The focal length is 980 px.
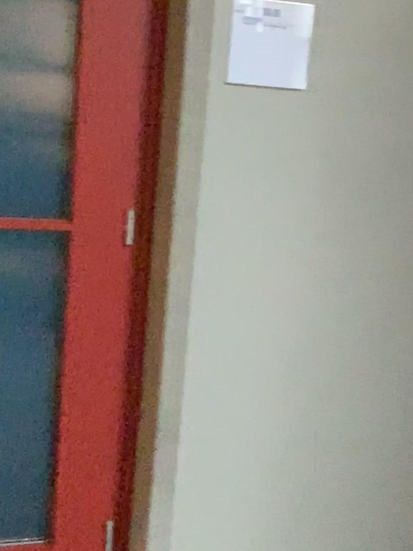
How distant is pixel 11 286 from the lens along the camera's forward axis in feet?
8.19

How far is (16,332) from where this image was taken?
2.53 m

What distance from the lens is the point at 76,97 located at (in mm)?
2410

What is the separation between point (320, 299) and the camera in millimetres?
2642

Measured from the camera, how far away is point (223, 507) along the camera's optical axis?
2728 mm

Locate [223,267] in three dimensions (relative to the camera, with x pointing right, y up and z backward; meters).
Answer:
(0.05, 0.02, -2.56)

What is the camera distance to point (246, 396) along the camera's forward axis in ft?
8.73

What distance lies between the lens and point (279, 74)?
2459 millimetres

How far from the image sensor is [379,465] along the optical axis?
9.23 ft

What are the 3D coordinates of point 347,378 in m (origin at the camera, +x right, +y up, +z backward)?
(0.39, -0.29, -2.72)

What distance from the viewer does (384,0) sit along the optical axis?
8.13 ft

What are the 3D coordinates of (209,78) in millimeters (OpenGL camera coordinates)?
(8, 487, -2409)
